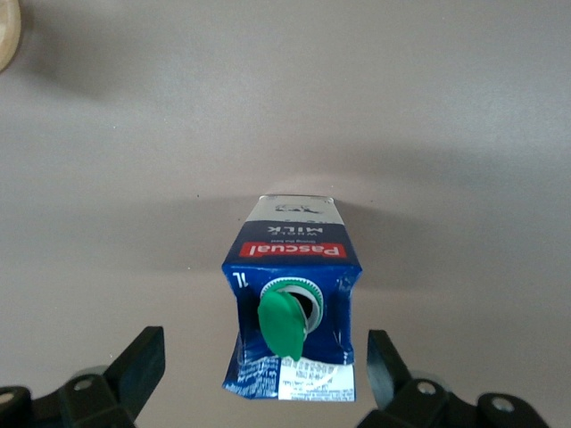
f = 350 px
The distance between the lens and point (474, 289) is 15 inches.
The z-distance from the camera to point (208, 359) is 16 inches.
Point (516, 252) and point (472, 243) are 2 inches apart.
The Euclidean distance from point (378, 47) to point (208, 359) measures 15 inches.
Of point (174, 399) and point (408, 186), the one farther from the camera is point (174, 399).
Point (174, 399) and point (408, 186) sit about 15 inches from each other.
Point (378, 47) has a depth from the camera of 13 inches.
